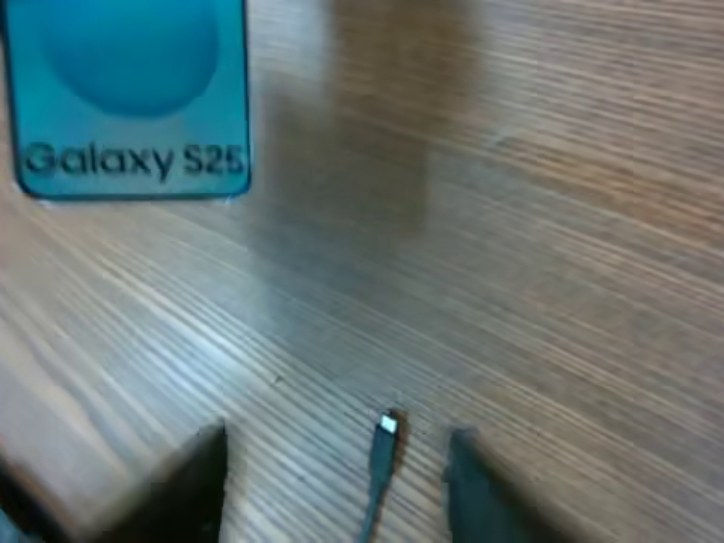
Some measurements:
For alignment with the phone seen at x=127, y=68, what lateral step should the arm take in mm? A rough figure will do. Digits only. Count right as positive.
-64

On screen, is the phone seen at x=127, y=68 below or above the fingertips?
above

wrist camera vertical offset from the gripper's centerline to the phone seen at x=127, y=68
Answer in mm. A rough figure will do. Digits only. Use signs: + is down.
-66

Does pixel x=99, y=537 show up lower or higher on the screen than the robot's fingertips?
lower

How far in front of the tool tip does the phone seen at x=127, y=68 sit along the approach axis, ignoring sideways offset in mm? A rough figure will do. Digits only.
86

